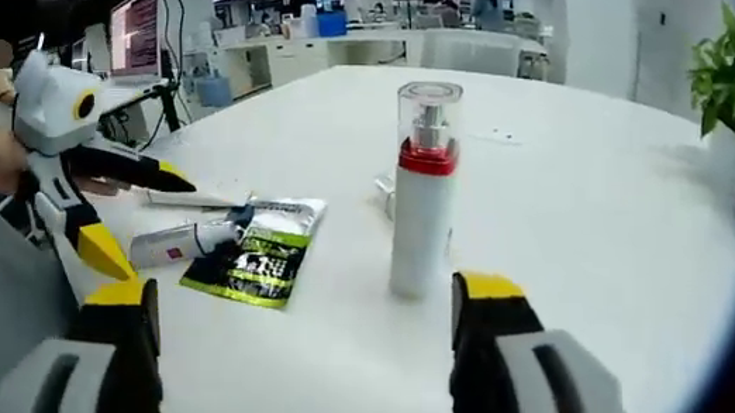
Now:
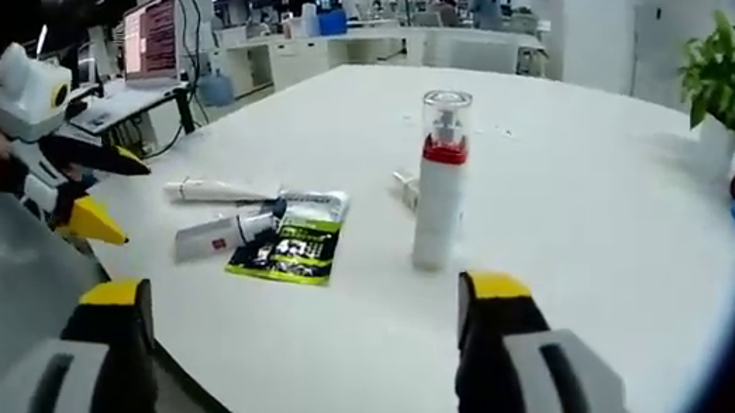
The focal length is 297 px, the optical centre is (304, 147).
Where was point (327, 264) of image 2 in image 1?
[288, 284]
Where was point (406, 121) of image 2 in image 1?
[397, 124]
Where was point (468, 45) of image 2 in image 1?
[467, 47]
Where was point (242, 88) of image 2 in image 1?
[241, 89]
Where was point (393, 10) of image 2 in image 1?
[395, 13]
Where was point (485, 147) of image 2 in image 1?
[477, 153]
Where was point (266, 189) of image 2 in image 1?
[235, 195]
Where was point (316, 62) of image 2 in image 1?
[314, 64]
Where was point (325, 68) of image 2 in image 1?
[321, 69]
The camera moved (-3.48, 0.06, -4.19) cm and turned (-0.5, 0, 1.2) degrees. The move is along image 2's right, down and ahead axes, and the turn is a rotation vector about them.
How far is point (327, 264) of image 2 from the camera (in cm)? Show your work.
Same point in image 1: (288, 284)
Lens distortion: too large to triangulate
Estimated depth: about 28.6 cm
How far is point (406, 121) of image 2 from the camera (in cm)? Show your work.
Same point in image 1: (397, 124)
Lens distortion: small
Corrected for the turn = (397, 124) rotated by (0.5, 0, -1.2) degrees = (397, 119)
Shift in x = 397 - 406 = -9 px, too small to triangulate
Estimated depth: about 60.0 cm
